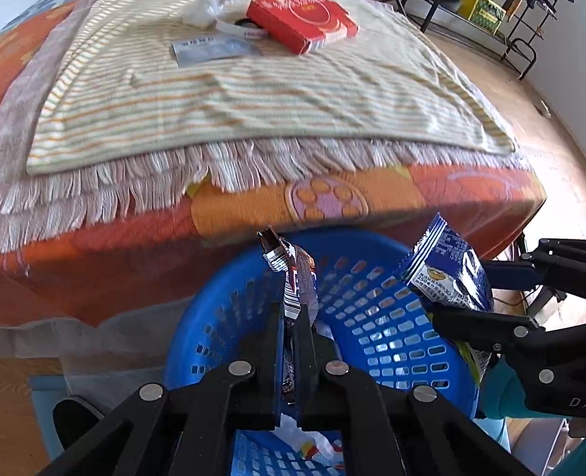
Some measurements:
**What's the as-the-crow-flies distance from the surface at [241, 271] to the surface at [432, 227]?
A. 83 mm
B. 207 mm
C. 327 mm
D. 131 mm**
D

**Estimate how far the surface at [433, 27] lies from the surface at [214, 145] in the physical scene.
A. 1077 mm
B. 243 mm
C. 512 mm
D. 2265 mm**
D

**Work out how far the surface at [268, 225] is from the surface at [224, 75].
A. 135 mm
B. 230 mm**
A

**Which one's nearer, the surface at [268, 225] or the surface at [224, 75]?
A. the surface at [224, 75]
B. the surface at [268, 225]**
B

